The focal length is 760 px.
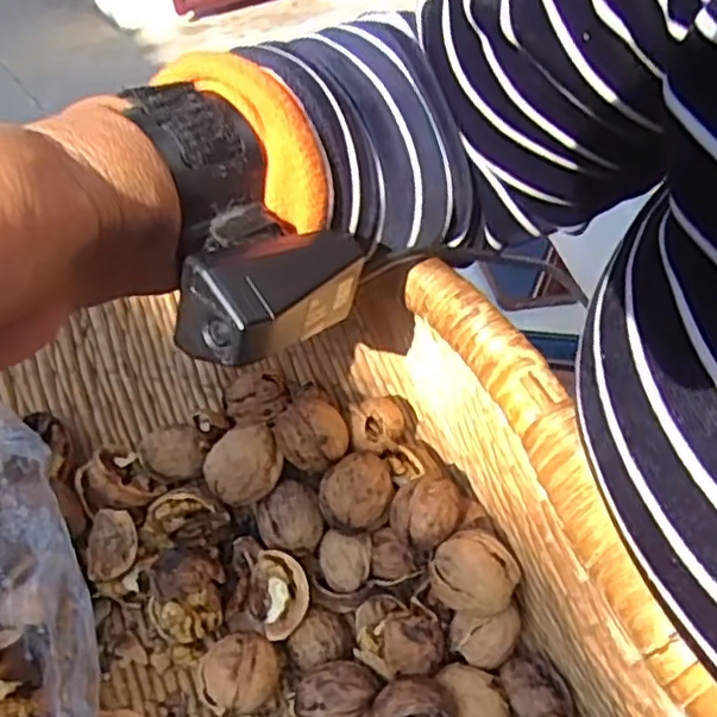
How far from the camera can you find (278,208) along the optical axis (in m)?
0.270

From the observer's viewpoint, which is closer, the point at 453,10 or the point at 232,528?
the point at 453,10

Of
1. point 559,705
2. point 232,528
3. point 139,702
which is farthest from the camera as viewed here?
point 232,528

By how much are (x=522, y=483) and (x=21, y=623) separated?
0.666 feet

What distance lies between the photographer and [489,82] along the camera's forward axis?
11.26 inches

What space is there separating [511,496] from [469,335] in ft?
0.211

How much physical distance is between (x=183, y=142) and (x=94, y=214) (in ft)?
0.146

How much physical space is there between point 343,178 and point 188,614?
190 millimetres

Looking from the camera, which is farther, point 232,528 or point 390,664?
point 232,528

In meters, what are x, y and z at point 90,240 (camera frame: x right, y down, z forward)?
(-0.073, -0.032, 0.215)

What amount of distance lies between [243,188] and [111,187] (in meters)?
0.052

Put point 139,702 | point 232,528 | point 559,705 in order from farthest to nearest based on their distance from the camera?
point 232,528 > point 139,702 > point 559,705

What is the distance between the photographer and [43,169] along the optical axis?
0.199m

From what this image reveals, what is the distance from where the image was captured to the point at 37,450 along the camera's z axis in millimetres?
303

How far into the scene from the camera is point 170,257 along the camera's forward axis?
0.251 metres

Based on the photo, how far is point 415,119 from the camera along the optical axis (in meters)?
0.289

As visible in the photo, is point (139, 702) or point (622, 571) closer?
point (622, 571)

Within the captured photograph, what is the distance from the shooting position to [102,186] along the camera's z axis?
0.707ft

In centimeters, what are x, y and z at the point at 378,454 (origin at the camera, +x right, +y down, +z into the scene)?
(0.9, 4.5, 34.7)

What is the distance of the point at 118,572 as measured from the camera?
32.8cm

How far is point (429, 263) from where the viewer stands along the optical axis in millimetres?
317

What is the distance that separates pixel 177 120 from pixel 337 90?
66 millimetres

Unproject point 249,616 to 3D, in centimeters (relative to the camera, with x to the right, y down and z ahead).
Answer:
(-4.9, 11.7, 33.9)
